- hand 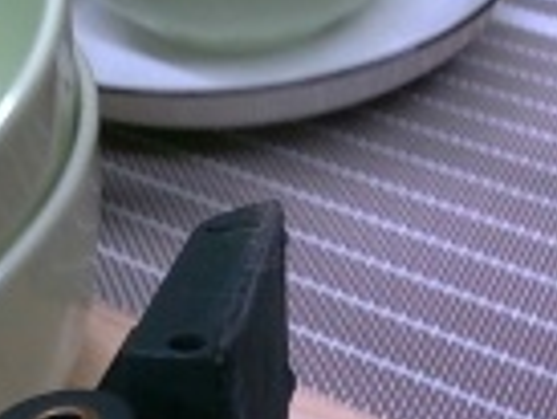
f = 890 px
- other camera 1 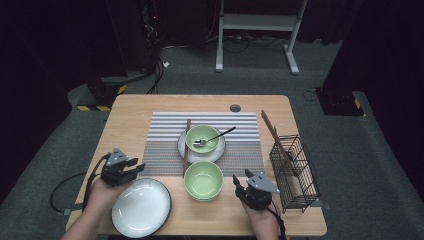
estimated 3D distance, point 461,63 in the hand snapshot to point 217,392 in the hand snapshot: 0.206m.
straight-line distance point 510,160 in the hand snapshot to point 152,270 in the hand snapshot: 0.095m.
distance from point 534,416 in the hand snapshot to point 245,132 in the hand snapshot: 0.112m.
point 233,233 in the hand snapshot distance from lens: 0.097m.
